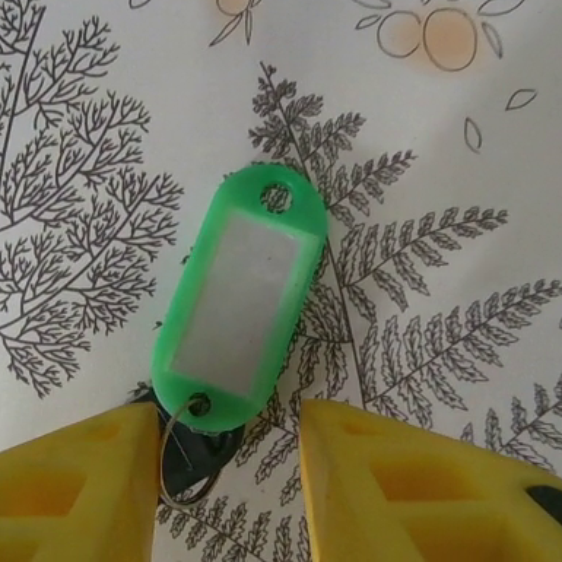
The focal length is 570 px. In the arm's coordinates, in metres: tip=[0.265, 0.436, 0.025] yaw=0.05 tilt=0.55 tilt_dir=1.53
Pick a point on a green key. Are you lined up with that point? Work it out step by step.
Green key: at (237, 301)
Where the gripper would land: (229, 422)
Offset right in the picture ~ 0.002 m
Offset up in the picture ~ 0.020 m
Picture right, in the arm's axes = (cos(yaw), sin(yaw)) = (cos(0.05), sin(0.05)) = (0.999, 0.050)
Picture up, in the arm's axes = (-sin(yaw), cos(yaw)) = (-0.050, 0.999)
Move = offset right * picture right + offset up * picture up = 0.002 * (0.999, 0.050) + 0.020 * (-0.050, 0.999) = (0.001, 0.020) m
Goal = tip + move = (0.265, 0.436) + (0.001, 0.020) = (0.266, 0.456) m
Distance to move = sqrt(0.001**2 + 0.020**2) = 0.02002 m
Lined up (within 0.02 m)? 0.02002 >= 0.02, so no
